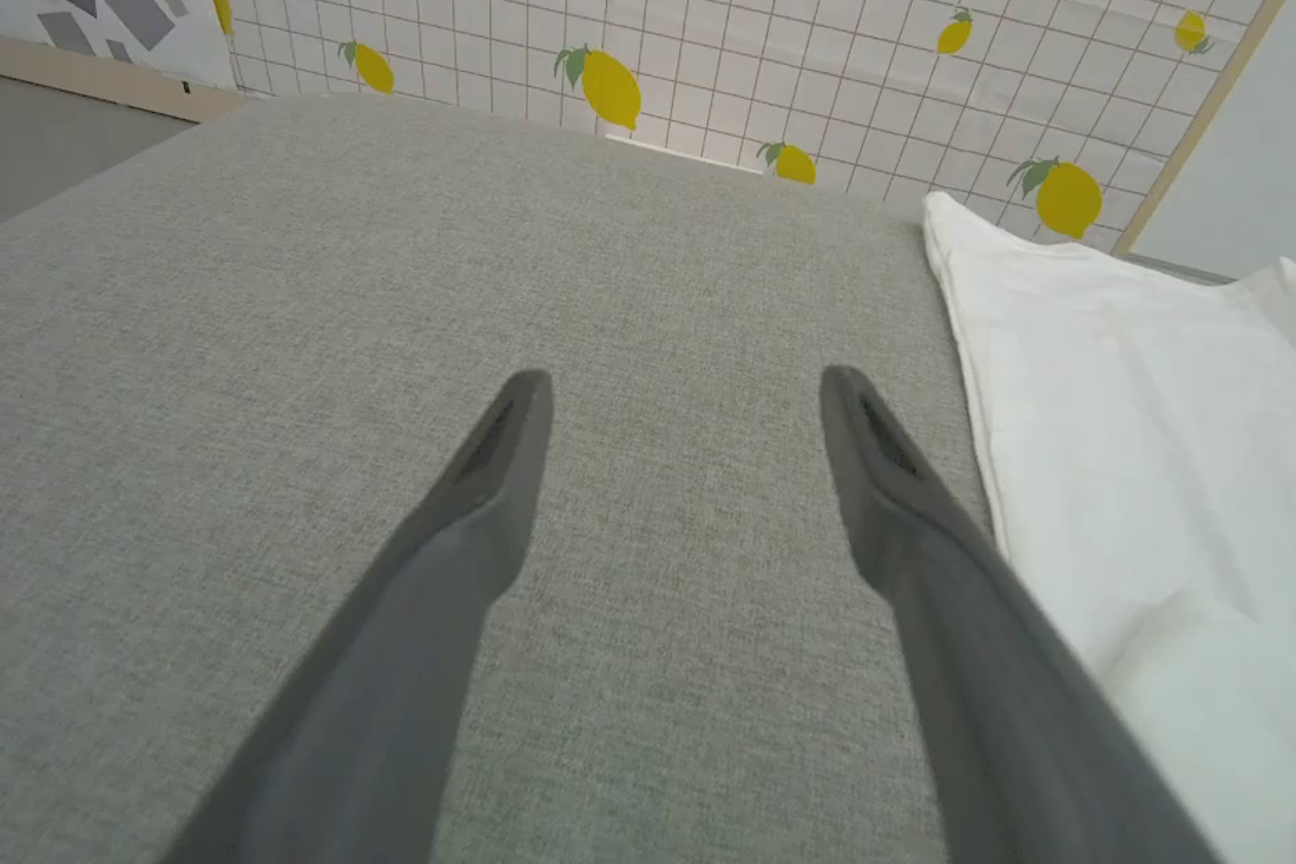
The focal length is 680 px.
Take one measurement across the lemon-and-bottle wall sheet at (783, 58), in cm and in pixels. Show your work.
Real size ≈ 127.2 cm
Edge pixels: (233, 58), (1228, 58)
Size in pixels = 1228 - 233 = 995 px
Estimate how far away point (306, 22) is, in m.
0.92
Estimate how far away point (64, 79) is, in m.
1.07
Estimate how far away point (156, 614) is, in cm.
15.4
